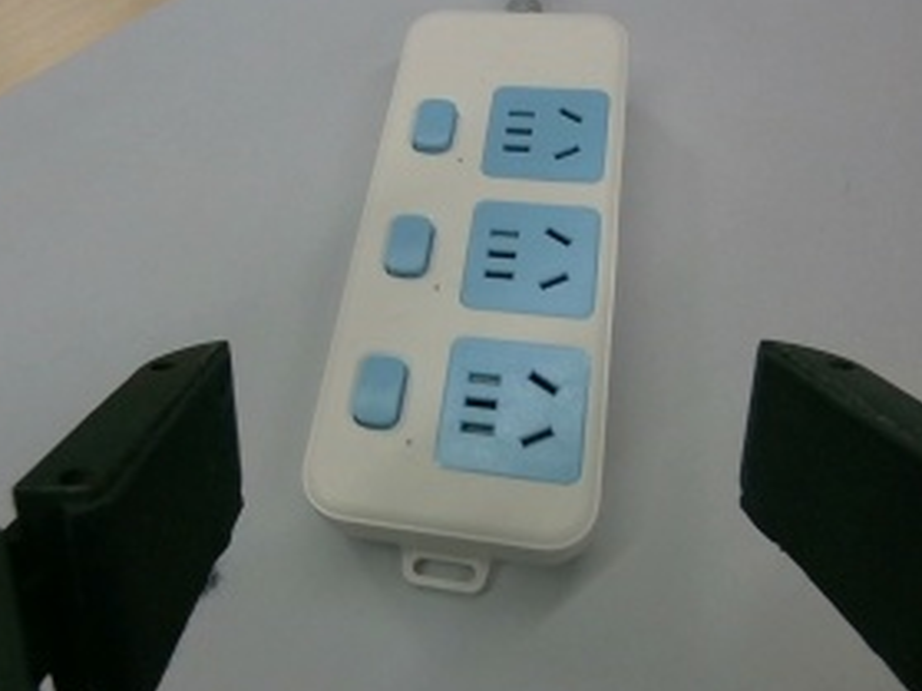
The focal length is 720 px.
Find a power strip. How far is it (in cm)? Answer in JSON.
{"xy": [454, 457], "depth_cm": 17.0}
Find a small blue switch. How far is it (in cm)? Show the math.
Pixel: (381, 388)
Edges: (372, 428), (384, 357)
Size in pixels = √((384 - 372)² + (428 - 357)²) = 72 px
Real size ≈ 1.8 cm
Depth = focal length × real size / size in pixels = 720 × 1.8 / 72 = 18.0 cm
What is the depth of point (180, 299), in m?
0.23
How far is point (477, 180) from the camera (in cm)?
20.3
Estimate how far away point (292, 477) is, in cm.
20.2
